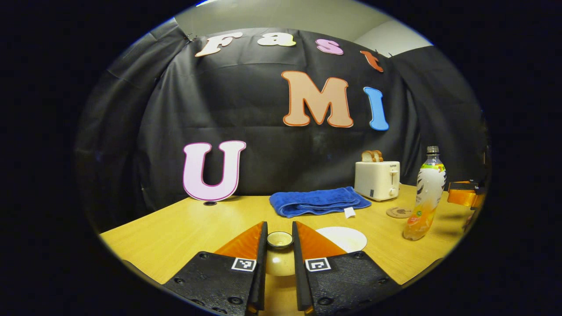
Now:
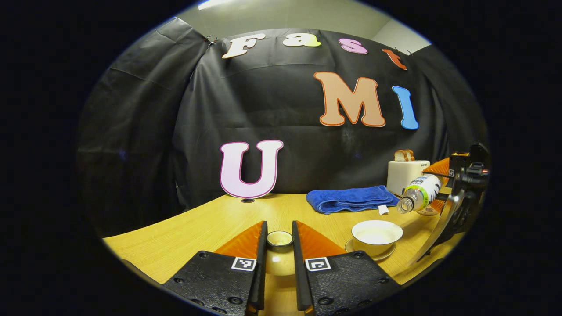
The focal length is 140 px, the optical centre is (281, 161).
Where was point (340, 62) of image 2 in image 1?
[312, 61]
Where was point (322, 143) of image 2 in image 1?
[285, 143]
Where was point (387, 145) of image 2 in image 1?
[353, 146]
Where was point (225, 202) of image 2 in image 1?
[188, 205]
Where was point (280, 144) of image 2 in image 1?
[242, 144]
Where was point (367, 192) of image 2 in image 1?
[333, 194]
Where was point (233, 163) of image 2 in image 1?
[196, 164]
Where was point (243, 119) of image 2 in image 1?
[207, 119]
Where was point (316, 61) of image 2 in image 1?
[287, 60]
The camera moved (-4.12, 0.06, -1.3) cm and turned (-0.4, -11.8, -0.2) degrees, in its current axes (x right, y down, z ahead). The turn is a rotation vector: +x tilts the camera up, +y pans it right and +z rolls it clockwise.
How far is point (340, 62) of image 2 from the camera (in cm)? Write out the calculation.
Match in image 1: (312, 61)
Lens distortion: too large to triangulate
Depth ≈ 54.3 cm
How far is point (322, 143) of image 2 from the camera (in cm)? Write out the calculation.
Match in image 1: (285, 143)
Lens distortion: small
With the camera's turn undone = (285, 143) rotated by (0.4, 11.8, 0.2) degrees = (315, 142)
Disparity in x = 315 − 322 = -7 px, too small to triangulate
Depth ≈ 62.3 cm
